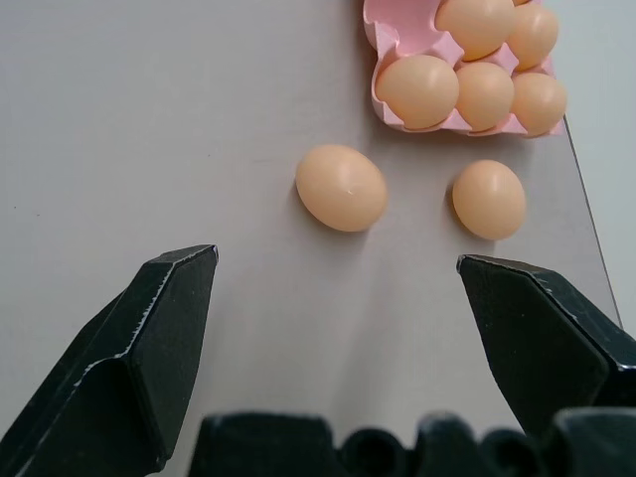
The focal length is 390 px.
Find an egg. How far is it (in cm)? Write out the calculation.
Location: (341, 186)
Edge pixels: (307, 153), (375, 220)
Span in pixels = sqrt((375 - 307)^2 + (220 - 153)^2) = 95 px
Physical span: about 4.5 cm
Depth = focal length * physical span / span in pixels = 390 * 4.5 / 95 = 18.5 cm
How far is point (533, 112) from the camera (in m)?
0.236
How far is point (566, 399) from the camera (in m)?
0.064
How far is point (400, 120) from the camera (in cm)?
20.7
